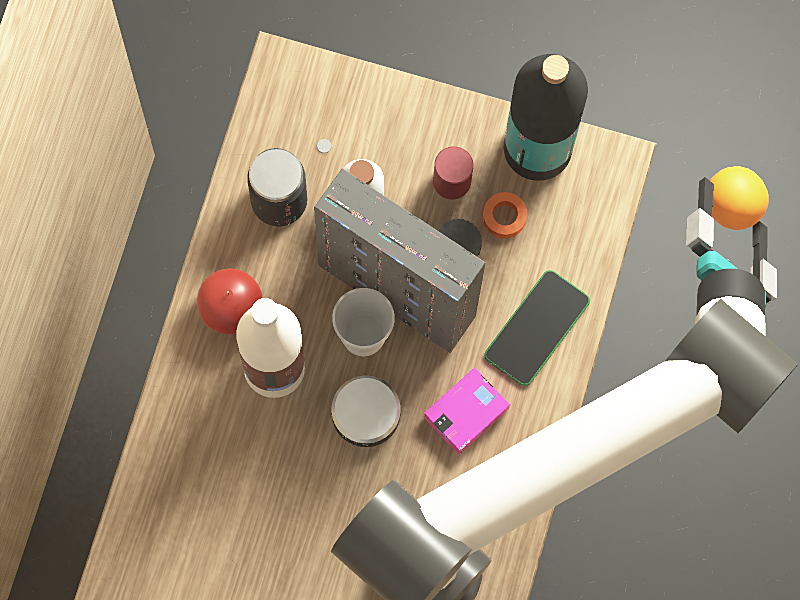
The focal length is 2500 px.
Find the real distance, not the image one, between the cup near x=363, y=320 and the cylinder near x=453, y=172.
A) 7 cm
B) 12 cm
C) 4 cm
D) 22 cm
D
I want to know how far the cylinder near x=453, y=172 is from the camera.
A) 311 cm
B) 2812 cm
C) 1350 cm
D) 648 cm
A
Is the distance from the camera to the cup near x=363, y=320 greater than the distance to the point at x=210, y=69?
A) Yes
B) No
B
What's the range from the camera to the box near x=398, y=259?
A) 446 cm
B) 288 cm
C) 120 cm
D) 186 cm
B
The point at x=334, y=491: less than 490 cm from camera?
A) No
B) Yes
B
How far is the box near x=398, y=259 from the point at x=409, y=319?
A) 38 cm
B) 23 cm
B
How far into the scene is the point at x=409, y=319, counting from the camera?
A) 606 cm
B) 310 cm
B
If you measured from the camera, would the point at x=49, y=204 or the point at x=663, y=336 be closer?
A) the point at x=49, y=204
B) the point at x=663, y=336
A
